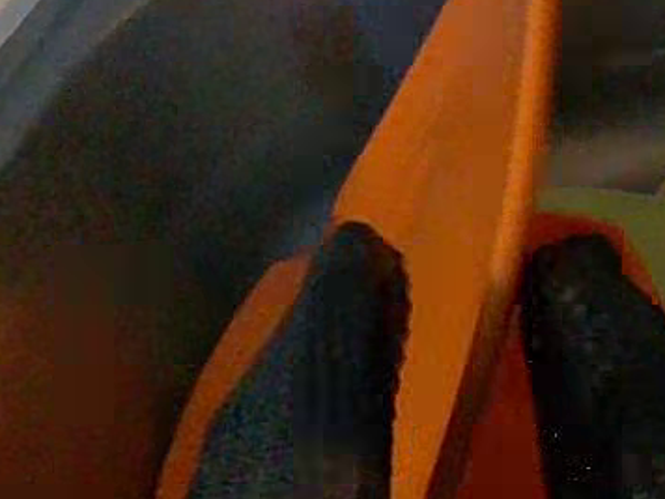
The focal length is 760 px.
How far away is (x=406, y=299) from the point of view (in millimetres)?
89

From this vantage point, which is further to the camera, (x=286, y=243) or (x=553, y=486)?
(x=286, y=243)

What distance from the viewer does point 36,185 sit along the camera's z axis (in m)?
0.265

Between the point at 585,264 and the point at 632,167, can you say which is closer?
the point at 585,264

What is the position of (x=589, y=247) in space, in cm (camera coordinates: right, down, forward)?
(3.0, 0.0, 8.4)

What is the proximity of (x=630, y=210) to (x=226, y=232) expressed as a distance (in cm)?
17.8

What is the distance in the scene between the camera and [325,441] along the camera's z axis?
0.064m

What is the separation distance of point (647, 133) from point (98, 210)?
26.3cm

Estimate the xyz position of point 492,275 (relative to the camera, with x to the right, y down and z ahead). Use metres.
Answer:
(0.019, 0.003, 0.089)

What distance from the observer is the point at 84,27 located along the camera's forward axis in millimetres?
321

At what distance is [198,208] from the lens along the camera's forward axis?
33.3cm

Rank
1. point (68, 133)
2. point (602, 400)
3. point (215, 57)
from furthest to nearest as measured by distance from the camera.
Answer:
point (215, 57) → point (68, 133) → point (602, 400)

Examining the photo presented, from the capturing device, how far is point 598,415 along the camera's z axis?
0.220 feet

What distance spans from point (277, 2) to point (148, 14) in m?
0.057

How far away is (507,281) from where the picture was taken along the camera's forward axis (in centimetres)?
8.8

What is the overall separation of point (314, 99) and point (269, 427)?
0.309m

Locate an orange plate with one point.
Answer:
(460, 167)

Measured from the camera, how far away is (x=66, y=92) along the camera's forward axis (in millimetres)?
292
